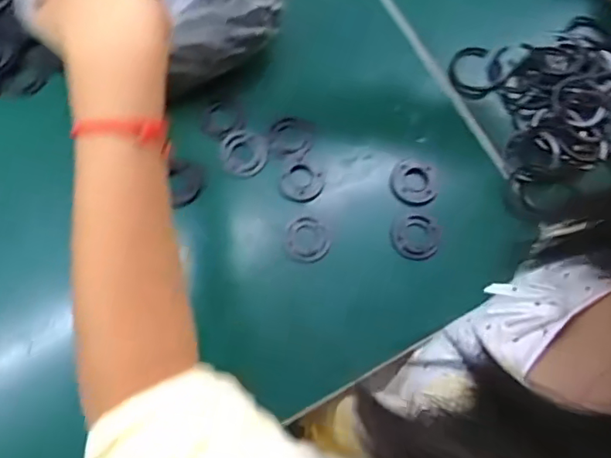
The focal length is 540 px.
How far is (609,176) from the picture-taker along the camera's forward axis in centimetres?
51.0

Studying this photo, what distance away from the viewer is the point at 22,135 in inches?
21.04

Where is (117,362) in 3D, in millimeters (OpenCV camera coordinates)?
(-103, 73, 297)

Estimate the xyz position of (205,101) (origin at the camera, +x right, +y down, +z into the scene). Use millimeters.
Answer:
(-95, -121, 517)

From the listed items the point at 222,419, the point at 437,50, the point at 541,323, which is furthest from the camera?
the point at 437,50

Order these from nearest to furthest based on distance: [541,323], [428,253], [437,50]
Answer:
[541,323] < [428,253] < [437,50]

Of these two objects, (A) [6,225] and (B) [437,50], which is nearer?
(A) [6,225]

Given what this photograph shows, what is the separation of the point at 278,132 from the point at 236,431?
0.308m

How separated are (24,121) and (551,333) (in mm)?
502

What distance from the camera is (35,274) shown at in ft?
1.742

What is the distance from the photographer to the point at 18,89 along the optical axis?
525 mm

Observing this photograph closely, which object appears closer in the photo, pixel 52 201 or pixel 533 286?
pixel 533 286

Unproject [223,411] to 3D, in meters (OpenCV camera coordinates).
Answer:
(-0.044, 0.098, 0.290)

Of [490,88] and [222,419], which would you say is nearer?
[222,419]

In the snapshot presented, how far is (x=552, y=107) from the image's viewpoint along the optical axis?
1.729 feet

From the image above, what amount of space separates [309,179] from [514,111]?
0.214 m

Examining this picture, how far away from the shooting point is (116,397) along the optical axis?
29.3cm

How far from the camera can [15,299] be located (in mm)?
509

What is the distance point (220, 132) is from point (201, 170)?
0.132 feet

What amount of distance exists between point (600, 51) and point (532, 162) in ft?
0.463

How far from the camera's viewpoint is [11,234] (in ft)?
1.713

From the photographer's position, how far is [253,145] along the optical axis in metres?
0.515

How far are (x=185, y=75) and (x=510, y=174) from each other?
31.6cm
